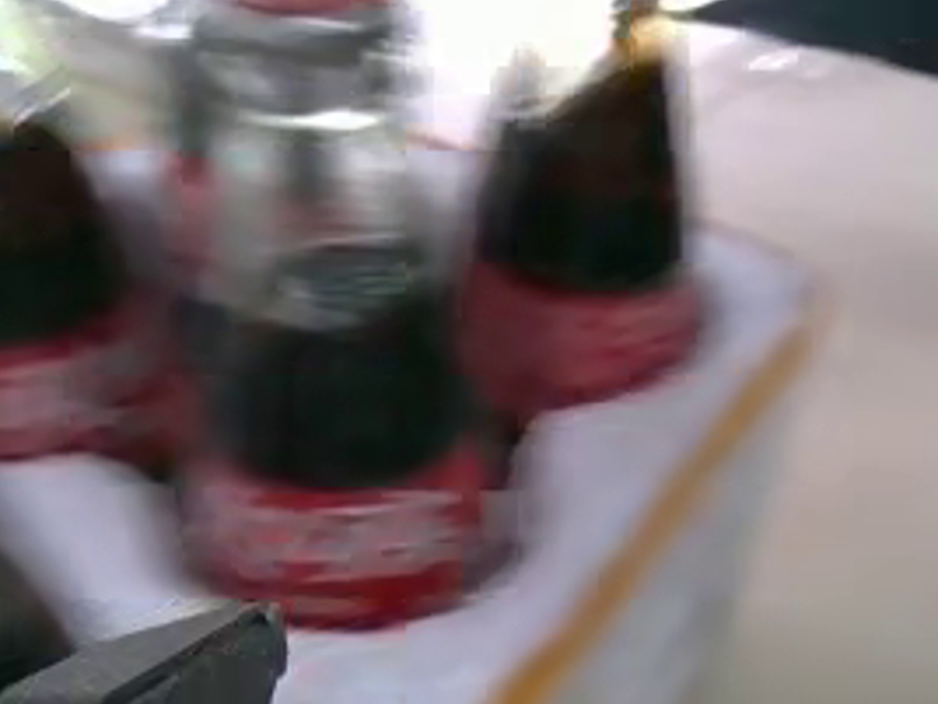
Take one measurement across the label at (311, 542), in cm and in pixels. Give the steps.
Real size ≈ 4.8 cm
Edges: (192, 549), (482, 534)
Apparent size = sqrt((482 - 192)^2 + (549 - 534)^2) = 290 px
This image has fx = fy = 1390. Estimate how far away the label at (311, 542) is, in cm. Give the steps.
Depth = focal length * real size / apparent size = 1390 * 4.8 / 290 = 23.0 cm
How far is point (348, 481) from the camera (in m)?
0.213
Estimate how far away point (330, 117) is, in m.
0.196
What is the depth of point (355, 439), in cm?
21.0
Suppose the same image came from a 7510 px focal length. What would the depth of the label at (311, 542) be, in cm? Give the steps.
Depth = focal length * real size / apparent size = 7510 * 4.8 / 290 = 124.3 cm
